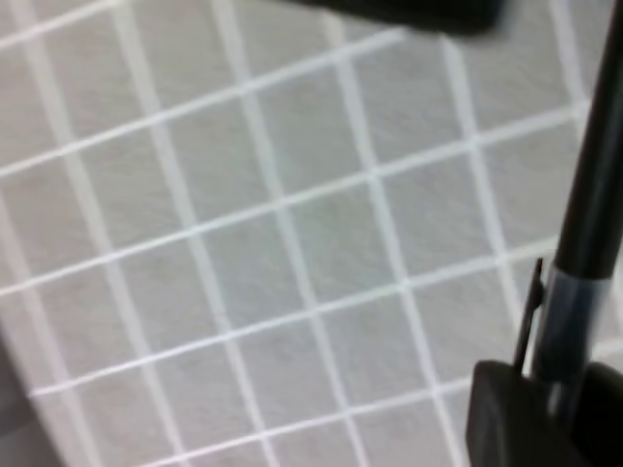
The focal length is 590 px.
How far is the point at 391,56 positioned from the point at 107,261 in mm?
145

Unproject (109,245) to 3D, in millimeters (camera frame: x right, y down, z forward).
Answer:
(-82, -2, 255)

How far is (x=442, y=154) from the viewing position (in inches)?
9.05

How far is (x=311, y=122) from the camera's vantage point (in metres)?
0.233

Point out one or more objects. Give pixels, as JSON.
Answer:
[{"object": "pen cap", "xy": [545, 341]}]

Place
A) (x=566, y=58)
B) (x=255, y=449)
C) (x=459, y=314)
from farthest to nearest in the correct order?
(x=255, y=449) > (x=459, y=314) > (x=566, y=58)

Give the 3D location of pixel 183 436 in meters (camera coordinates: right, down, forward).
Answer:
(-0.053, 0.084, 0.270)

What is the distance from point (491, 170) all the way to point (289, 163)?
0.257ft

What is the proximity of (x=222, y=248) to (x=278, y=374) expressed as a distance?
2.37 inches

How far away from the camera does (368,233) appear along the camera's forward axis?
24.0cm

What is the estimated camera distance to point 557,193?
0.750ft

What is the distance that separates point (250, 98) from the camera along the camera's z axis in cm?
23.4

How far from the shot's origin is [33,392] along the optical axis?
0.903 feet

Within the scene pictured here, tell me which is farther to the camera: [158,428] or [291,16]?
[158,428]

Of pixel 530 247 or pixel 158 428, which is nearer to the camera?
pixel 530 247

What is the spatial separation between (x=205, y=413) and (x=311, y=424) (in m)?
0.047

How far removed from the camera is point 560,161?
0.226 metres

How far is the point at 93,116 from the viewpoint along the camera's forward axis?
243 millimetres
